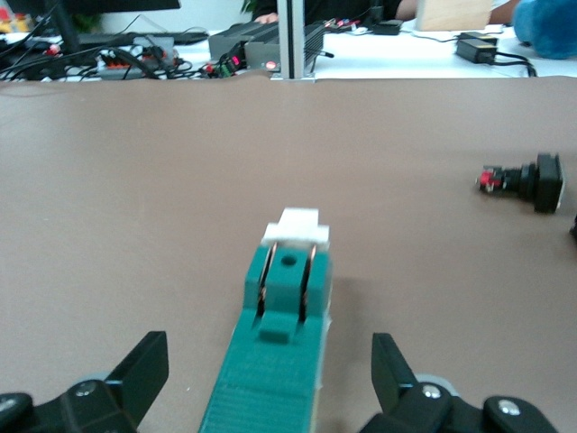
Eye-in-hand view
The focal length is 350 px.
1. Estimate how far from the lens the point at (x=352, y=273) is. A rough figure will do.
Approximately 0.25m.
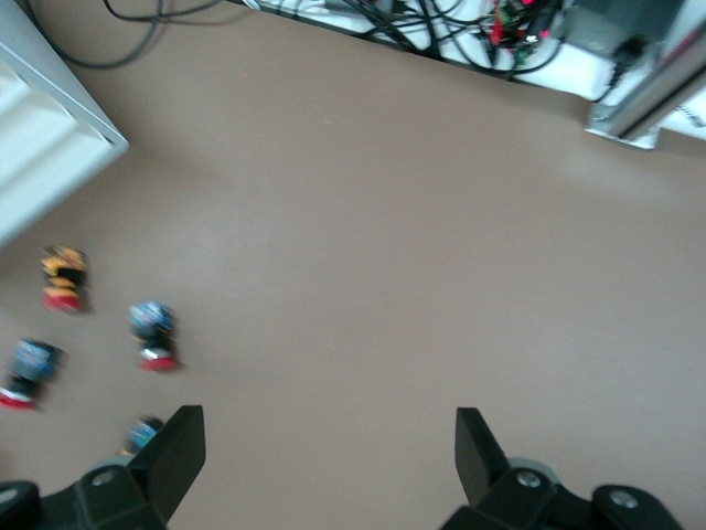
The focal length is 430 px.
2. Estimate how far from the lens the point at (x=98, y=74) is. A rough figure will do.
Approximately 0.60m.
